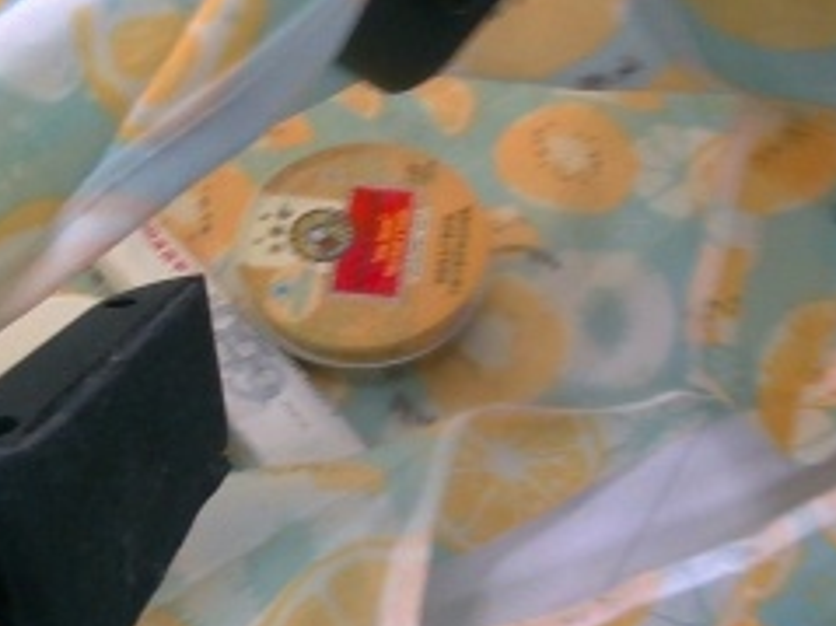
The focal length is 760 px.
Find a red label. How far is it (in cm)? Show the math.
Position in the image: (358, 253)
Edge pixels: (350, 237), (406, 246)
Apparent size = sqrt((406 - 350)**2 + (246 - 237)**2) = 57 px
Actual size ~ 1.6 cm
Depth = focal length * actual size / apparent size = 760 * 1.6 / 57 = 21.3 cm
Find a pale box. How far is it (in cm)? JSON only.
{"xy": [267, 410], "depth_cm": 20.8}
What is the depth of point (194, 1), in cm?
11.1
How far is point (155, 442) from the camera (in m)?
0.081
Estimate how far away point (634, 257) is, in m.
0.241
